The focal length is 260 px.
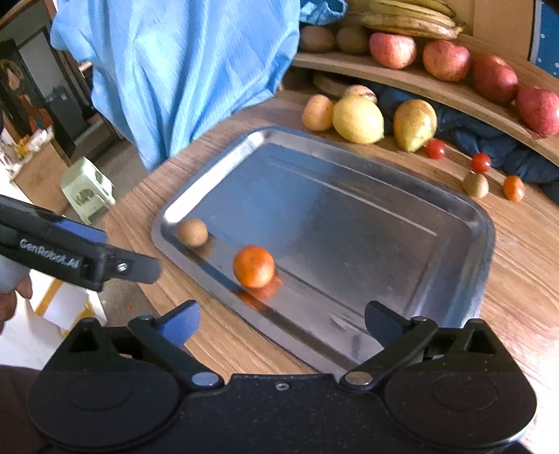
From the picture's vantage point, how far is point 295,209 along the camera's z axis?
25.5 centimetres

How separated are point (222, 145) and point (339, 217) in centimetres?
20.2

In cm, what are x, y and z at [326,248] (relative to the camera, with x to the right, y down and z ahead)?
(3.8, 0.6, 22.5)

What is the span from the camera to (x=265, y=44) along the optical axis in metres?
0.313

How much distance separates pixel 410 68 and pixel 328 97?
0.145 metres

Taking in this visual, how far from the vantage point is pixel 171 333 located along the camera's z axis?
9.5 centimetres

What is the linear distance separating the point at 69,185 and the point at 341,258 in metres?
1.709

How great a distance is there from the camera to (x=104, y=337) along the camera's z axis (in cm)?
6.5

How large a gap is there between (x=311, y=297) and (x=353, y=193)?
0.116 m

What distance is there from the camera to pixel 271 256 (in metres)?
0.230

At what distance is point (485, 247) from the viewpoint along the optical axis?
180 millimetres

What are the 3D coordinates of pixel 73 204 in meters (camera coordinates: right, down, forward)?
(-1.355, -0.240, 1.289)

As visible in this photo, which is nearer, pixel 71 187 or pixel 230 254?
pixel 230 254

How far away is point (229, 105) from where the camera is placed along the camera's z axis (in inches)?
13.88

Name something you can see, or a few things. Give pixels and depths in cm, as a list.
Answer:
- lemon [358, 121]: 26.2 cm
- green stool [87, 189]: 130.0 cm
- steel tray [486, 244]: 18.1 cm
- brown kiwi-like fruit [192, 232]: 23.3 cm
- blue cloth [196, 70]: 28.0 cm
- small kiwi [476, 184]: 21.2 cm

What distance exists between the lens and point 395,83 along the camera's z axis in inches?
10.63

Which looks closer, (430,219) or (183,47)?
(430,219)

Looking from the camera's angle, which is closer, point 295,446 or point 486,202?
point 295,446
